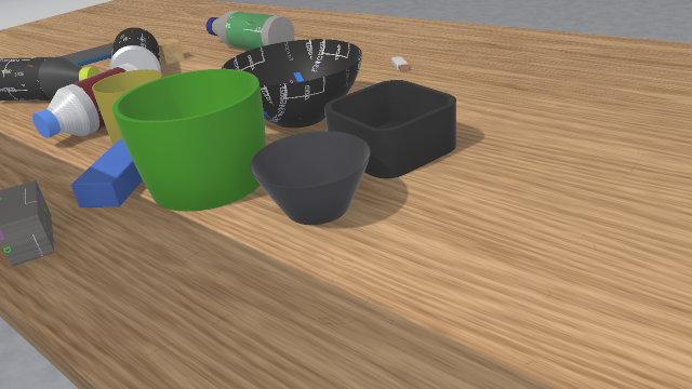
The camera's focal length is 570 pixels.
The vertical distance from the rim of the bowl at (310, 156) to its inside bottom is 4.6 centimetres.
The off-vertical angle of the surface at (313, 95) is 25°.
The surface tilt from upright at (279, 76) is 37°.
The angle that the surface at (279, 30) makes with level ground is 90°.
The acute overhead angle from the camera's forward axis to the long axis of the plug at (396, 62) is 8°.
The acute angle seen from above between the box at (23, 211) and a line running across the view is 63°.
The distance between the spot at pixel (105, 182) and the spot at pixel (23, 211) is 7.4 centimetres.
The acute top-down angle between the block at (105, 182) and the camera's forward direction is 11°.
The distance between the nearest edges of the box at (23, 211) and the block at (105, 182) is 2.5 centimetres.
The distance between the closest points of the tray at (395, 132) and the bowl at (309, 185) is 1.8 centimetres.
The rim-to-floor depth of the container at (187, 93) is 8.1 centimetres.
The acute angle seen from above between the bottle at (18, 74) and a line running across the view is 13°.
